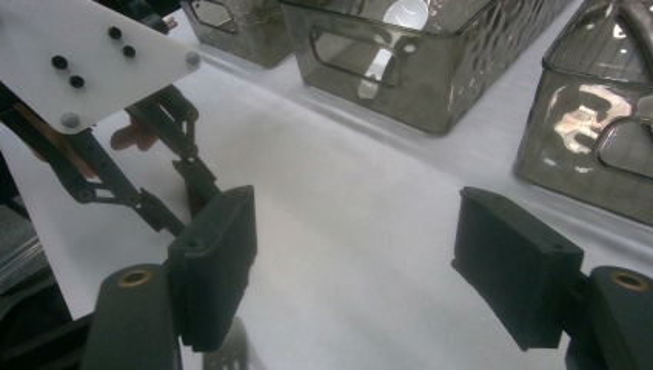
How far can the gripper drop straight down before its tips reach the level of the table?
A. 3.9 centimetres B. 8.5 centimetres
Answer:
B.
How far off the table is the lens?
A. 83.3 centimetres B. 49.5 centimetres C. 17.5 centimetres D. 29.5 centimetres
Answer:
C.
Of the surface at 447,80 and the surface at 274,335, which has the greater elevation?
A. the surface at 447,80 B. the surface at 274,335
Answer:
A.
